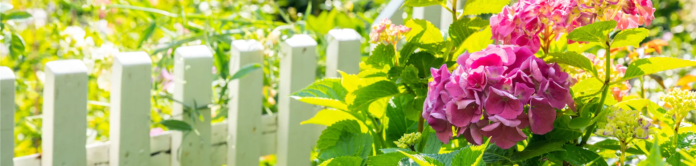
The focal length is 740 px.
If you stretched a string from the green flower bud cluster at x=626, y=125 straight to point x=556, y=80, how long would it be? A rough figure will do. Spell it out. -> Ten centimetres
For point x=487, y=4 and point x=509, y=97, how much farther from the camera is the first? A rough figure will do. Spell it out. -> Twenty-one centimetres
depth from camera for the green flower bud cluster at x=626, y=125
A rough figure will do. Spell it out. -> Ninety centimetres
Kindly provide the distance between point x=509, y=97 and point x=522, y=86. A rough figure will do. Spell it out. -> Two centimetres
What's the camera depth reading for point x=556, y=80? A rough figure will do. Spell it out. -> Ninety-four centimetres
